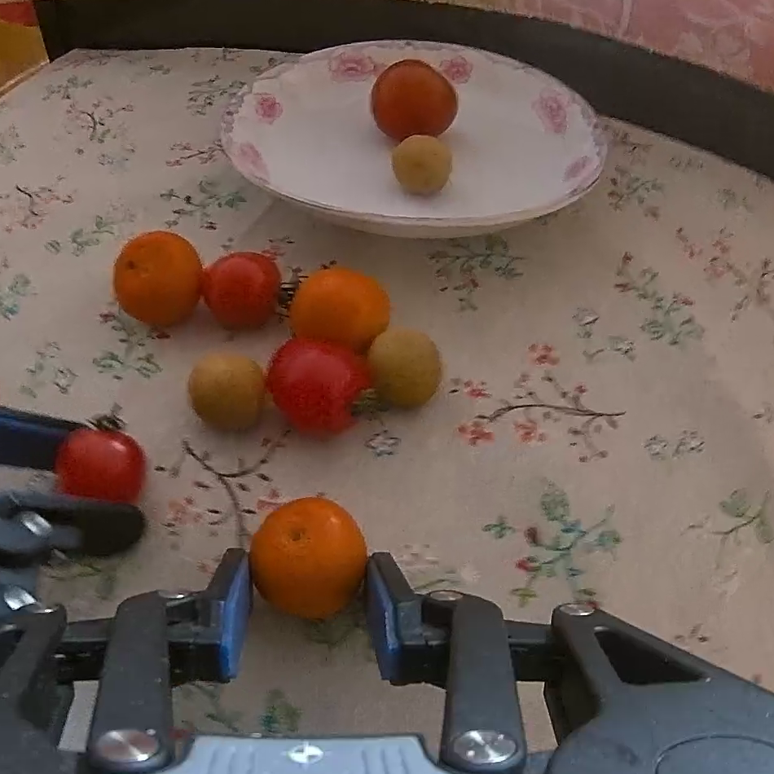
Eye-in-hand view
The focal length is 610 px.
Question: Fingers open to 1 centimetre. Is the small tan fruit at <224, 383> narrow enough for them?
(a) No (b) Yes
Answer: (a)

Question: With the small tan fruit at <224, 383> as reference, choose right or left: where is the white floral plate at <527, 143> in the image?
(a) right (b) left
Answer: (a)

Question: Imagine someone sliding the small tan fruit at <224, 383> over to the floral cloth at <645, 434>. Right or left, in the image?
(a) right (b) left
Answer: (a)

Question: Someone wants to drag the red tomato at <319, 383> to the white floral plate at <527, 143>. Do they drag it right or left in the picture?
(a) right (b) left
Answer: (a)

